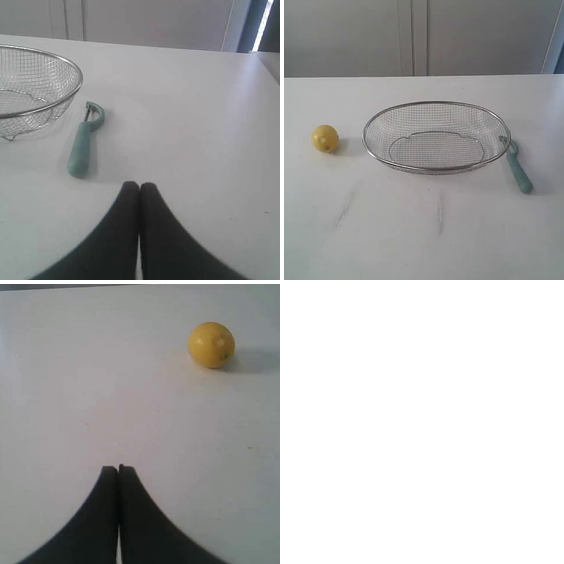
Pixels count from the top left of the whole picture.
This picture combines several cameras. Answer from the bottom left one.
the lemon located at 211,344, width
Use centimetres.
6.4
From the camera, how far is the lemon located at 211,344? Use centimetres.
37.3
